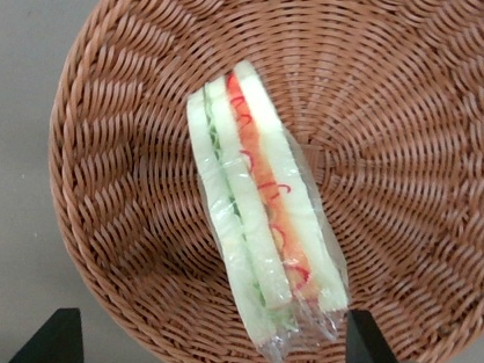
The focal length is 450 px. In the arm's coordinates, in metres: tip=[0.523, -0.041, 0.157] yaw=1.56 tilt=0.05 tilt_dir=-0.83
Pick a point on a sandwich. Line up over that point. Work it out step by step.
Sandwich: at (265, 215)
Going straight down, the gripper lands at: (226, 270)
Offset right in the picture ~ 0.018 m
Offset up in the picture ~ 0.022 m
Picture right, in the arm's axes = (cos(yaw), sin(yaw)) = (cos(1.56), sin(1.56)) = (0.011, 1.000)
Picture up, in the arm's axes = (-sin(yaw), cos(yaw)) = (-1.000, 0.011)
Move = offset right * picture right + offset up * picture up = 0.018 * (0.011, 1.000) + 0.022 * (-1.000, 0.011) = (-0.022, 0.018) m
Target = tip + move = (0.523, -0.041) + (-0.022, 0.018) = (0.501, -0.023) m
Distance to move = sqrt((-0.022)**2 + 0.018**2) = 0.028 m
Lined up already (within 0.02 m)? 0.028 >= 0.02, so no
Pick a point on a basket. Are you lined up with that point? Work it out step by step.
Basket: at (433, 63)
Going straight down, the gripper lands at: (226, 270)
Offset right in the picture ~ 0.122 m
Offset up in the picture ~ 0.094 m
Picture right, in the arm's axes = (cos(yaw), sin(yaw)) = (cos(1.56), sin(1.56)) = (0.011, 1.000)
Picture up, in the arm's axes = (-sin(yaw), cos(yaw)) = (-1.000, 0.011)
Move = offset right * picture right + offset up * picture up = 0.122 * (0.011, 1.000) + 0.094 * (-1.000, 0.011) = (-0.093, 0.123) m
Target = tip + move = (0.523, -0.041) + (-0.093, 0.123) = (0.430, 0.082) m
Distance to move = sqrt((-0.093)**2 + 0.123**2) = 0.154 m
Lined up (within 0.02 m)? 0.154 >= 0.02, so no
